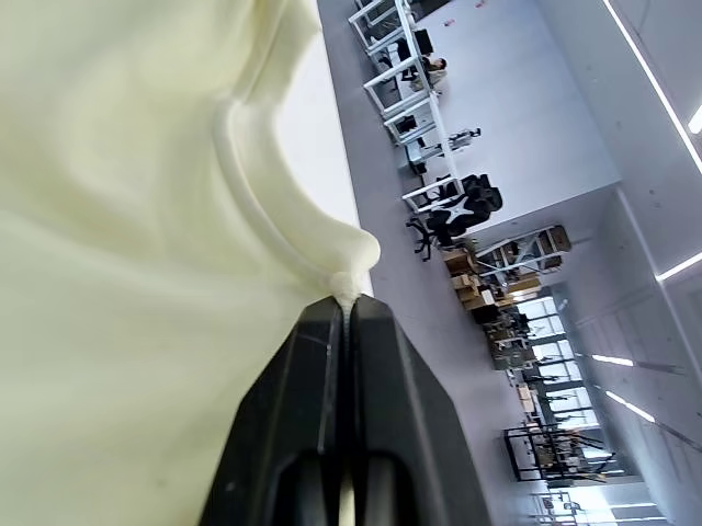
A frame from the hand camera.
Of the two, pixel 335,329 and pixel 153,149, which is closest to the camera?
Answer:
pixel 335,329
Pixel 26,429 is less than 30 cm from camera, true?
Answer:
yes
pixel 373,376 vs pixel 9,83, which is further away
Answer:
pixel 9,83
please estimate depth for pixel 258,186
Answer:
approximately 13.8 cm
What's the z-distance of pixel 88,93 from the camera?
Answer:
approximately 14.0 cm
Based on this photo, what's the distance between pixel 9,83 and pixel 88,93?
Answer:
approximately 2.8 cm
